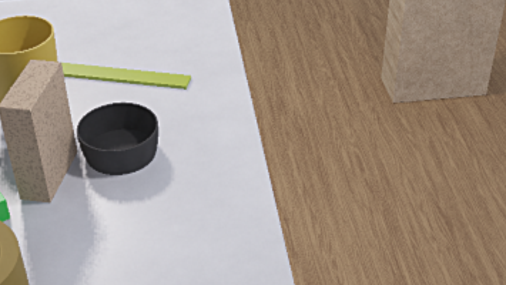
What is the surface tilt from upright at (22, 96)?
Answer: about 90 deg
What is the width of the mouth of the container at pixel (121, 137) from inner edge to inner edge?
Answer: about 8.3 centimeters
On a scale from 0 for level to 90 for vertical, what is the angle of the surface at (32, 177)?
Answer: about 90 deg
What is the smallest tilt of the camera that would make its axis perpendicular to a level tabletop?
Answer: about 52 deg
